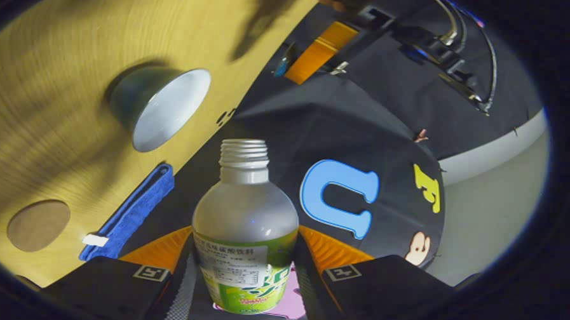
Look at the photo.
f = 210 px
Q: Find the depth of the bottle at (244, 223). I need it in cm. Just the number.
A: 9.4
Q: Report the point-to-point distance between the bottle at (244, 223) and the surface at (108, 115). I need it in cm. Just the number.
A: 14.1
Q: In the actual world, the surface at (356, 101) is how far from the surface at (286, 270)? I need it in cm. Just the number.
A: 66.5
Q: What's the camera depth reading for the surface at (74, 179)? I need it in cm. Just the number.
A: 10.2
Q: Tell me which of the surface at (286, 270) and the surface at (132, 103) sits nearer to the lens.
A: surface at (132, 103)
